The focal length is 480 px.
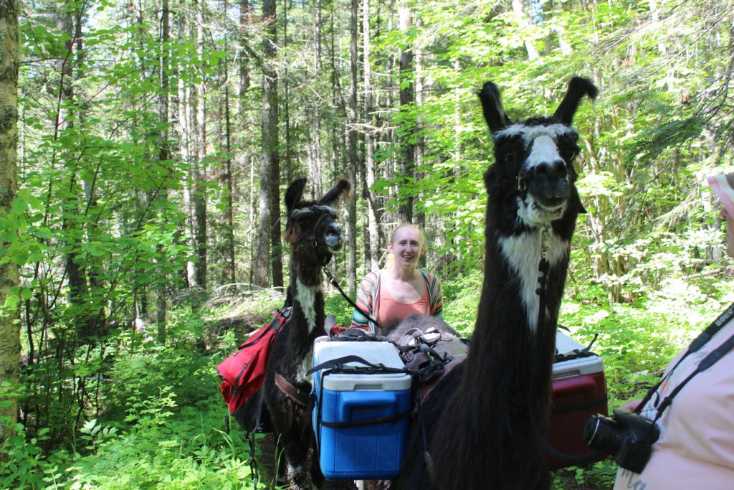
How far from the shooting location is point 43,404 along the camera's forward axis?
5.02m

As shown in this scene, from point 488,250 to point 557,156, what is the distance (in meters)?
0.47

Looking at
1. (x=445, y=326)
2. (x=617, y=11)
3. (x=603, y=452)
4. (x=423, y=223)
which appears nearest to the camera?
(x=603, y=452)

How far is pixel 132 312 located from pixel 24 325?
296cm

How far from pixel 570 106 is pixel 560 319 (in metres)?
5.47

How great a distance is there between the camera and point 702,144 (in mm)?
5582

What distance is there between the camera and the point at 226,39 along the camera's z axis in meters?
12.5

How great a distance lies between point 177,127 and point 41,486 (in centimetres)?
1470

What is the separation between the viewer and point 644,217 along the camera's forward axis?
27.9 ft

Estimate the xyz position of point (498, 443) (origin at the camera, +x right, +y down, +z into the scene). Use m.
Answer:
(0.54, 0.81, 1.94)

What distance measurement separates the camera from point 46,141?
5332 mm

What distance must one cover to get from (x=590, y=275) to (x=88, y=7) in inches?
371

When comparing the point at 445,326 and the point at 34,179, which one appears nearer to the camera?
the point at 445,326

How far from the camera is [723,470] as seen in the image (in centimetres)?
142

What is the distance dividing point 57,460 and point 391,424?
336 cm

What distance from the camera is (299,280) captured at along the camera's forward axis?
434cm

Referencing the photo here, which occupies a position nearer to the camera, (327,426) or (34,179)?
(327,426)

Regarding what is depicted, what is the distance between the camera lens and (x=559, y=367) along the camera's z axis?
8.21 ft

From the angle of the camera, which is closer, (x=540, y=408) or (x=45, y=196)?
(x=540, y=408)

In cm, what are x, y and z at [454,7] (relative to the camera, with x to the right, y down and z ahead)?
(180, -491, 985)

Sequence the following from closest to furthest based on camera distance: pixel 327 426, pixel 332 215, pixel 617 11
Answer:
1. pixel 327 426
2. pixel 332 215
3. pixel 617 11

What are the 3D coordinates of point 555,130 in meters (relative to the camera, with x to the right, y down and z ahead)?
(0.79, -0.48, 2.00)

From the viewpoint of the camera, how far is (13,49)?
4.12 m
